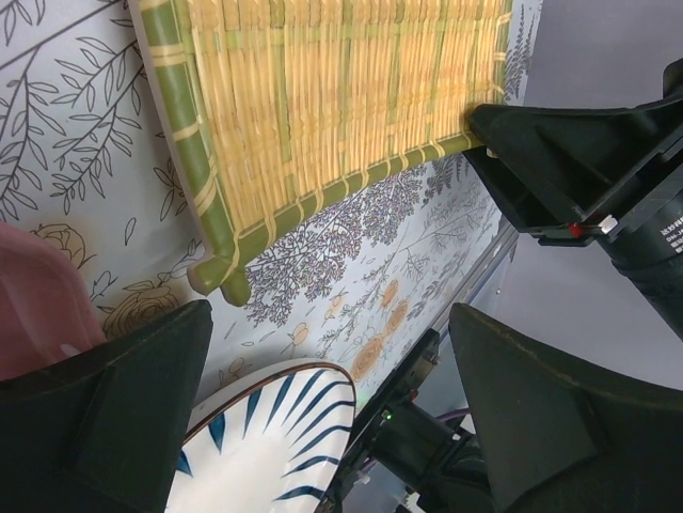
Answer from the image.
Q: The spot at (352, 397) farther than the spot at (556, 421) by (cm)? Reply in plain English.
A: The spot at (352, 397) is 19.0 cm farther back.
Q: At what distance from the camera does the spot at (94, 477) appear (cm)? Reply in plain English.
A: Estimated at 7.9 cm.
Q: Depth of the spot at (544, 102) minus depth of the spot at (185, 164) (cm)? Reply in plain English.
A: Close to 25.8 cm.
Q: Is the spot at (569, 82) nearer than 65 cm to the camera or not? Reply YES or NO.
A: YES
Q: How far into the scene is the spot at (585, 162), counting from the camera (cm)? Reply in plain English.
A: About 21.9 cm from the camera.
Q: What is the direct line distance between the spot at (544, 102) and the spot at (94, 477) (cm)? Reply in plain English.
A: I'd say 41.3 cm.
